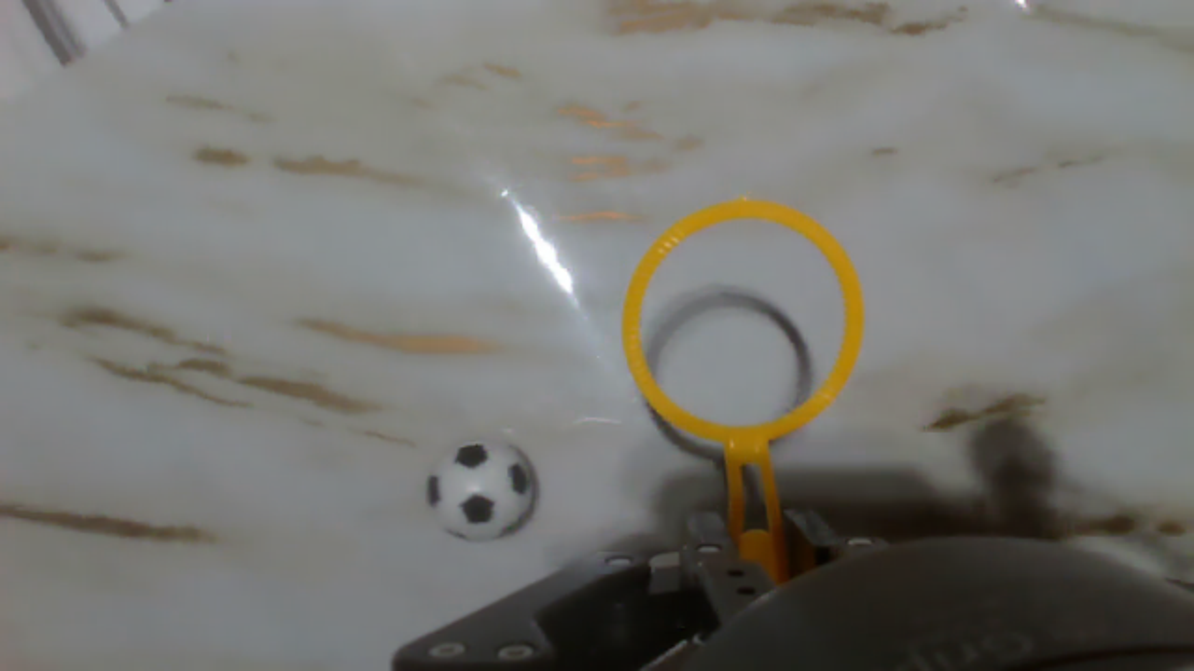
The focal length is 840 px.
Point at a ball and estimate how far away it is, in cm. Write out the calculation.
Position in the image: (482, 487)
Endpoints: (428, 491), (536, 491)
Span in pixels = 536 − 428 = 108 px
Physical span ≈ 3.7 cm
Depth = focal length × physical span / span in pixels = 840 × 3.7 / 108 = 28.8 cm
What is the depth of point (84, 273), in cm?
30.8
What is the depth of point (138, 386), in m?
0.307
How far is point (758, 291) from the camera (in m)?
0.307
